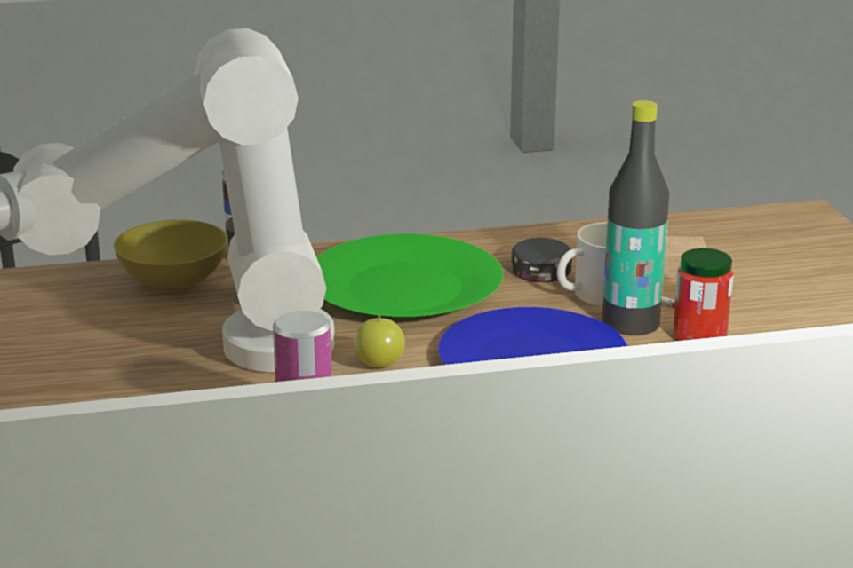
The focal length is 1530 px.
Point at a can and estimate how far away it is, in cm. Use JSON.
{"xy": [539, 259], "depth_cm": 210.5}
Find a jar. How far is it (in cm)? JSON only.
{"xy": [703, 295], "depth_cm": 190.5}
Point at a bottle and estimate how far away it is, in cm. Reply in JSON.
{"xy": [636, 233], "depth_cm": 191.3}
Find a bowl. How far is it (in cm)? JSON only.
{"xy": [171, 249], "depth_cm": 217.5}
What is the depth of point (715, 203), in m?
4.18
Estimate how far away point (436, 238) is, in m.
2.20
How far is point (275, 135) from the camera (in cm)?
176.1
